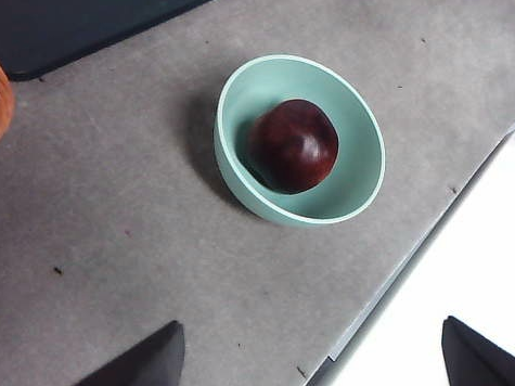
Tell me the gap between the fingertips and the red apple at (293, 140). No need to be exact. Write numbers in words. Twenty centimetres
